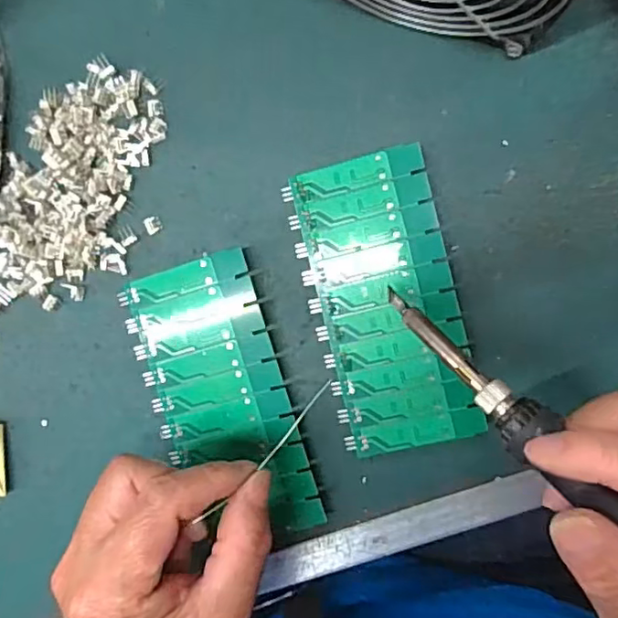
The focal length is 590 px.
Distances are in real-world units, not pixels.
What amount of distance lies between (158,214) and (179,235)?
0.047 feet

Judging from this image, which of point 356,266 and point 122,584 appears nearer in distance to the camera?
point 122,584

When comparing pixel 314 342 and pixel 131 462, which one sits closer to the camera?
pixel 131 462

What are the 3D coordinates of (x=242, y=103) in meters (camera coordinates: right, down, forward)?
(-0.032, -0.100, 0.285)

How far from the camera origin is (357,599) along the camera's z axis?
14.32 inches

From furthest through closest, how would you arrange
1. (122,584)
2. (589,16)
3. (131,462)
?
(589,16), (131,462), (122,584)

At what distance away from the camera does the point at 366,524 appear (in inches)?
11.64

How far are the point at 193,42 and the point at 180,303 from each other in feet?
0.42

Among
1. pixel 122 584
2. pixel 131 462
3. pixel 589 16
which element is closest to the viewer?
pixel 122 584

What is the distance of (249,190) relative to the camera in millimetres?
289

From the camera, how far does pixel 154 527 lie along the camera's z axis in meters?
0.21

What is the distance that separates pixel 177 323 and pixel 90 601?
126mm

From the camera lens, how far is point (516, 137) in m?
0.28

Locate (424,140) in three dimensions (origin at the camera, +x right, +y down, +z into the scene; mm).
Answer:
(56, -82, 285)

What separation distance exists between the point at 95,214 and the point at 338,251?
120 millimetres

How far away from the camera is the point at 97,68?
28.4 cm

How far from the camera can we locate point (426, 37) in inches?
10.93

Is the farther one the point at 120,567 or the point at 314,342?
the point at 314,342

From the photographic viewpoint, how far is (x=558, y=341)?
28.4cm

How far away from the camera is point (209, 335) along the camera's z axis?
0.937 feet

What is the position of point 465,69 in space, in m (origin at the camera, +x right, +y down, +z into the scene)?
(0.074, -0.113, 0.278)

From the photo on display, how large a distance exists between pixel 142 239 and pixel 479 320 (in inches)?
6.72

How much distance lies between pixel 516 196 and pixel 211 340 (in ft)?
0.53
